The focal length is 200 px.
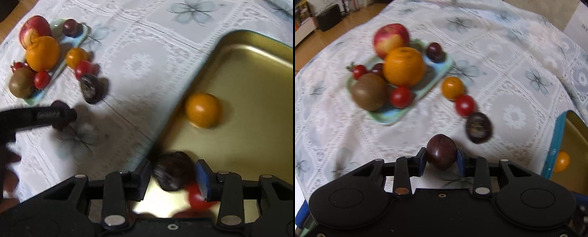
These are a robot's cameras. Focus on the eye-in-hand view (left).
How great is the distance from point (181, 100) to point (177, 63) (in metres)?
0.070

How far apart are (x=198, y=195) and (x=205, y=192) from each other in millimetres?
85

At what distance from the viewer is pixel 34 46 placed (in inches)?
11.62

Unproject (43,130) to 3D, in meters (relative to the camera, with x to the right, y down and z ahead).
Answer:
(-0.169, 0.020, 0.292)

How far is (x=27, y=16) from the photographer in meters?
0.505

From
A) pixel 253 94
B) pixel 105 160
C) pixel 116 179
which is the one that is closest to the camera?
pixel 116 179

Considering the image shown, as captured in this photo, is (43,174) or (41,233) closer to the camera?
(41,233)

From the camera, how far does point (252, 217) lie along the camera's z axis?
159mm

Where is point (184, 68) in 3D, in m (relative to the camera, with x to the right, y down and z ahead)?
(0.049, -0.066, 0.248)

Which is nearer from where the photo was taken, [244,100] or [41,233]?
[41,233]

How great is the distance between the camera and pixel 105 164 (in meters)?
0.242

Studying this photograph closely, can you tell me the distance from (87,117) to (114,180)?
7.97 inches

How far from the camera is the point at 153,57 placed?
10.65 inches

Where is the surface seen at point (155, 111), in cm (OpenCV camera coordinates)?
(1.1, -0.8, 24.1)

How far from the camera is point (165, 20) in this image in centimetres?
28.7

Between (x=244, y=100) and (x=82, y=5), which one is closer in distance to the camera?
(x=244, y=100)

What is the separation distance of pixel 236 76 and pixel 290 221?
0.692 feet

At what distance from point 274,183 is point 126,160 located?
181 mm

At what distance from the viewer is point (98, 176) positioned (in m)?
0.233

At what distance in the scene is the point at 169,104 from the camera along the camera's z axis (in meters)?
0.237

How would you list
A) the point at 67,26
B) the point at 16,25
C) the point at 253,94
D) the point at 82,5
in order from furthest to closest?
the point at 16,25
the point at 82,5
the point at 67,26
the point at 253,94

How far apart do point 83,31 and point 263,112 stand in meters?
0.346

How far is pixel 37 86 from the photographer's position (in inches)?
12.46
